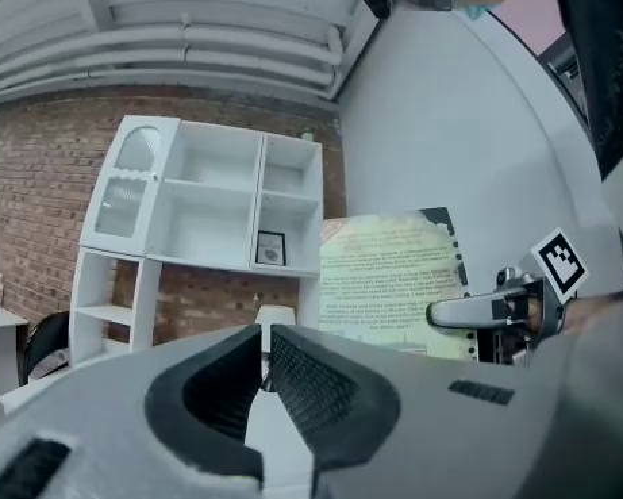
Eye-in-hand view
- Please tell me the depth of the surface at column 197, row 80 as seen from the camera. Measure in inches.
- 40.1 in
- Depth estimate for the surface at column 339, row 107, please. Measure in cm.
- 144.4 cm
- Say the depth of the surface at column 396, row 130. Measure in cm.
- 91.3 cm
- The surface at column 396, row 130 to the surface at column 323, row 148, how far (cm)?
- 56.3 cm
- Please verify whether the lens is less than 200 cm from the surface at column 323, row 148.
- Yes
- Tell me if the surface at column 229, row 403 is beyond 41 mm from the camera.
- Yes
